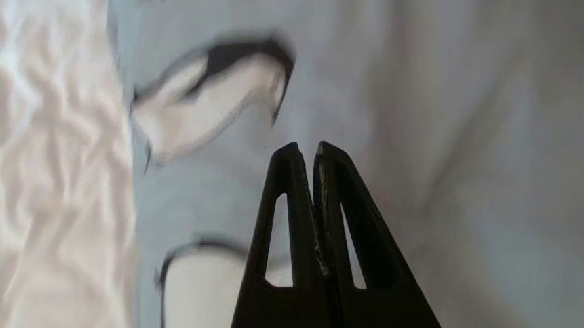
Question: the camera and the penguin pillow located at (x=421, y=65) less than 3 inches apart? (Y/N)
Answer: N

Question: Where along the depth axis is the surface at (x=330, y=97), counting from the camera? Roughly is fine.
Answer: approx. 7 inches

Question: Could you check which is nearer to the camera, the surface at (x=517, y=196) or the surface at (x=222, y=316)?
Answer: the surface at (x=517, y=196)

Question: The surface at (x=260, y=54) vs the surface at (x=463, y=108), which is nearer the lens?
Answer: the surface at (x=463, y=108)

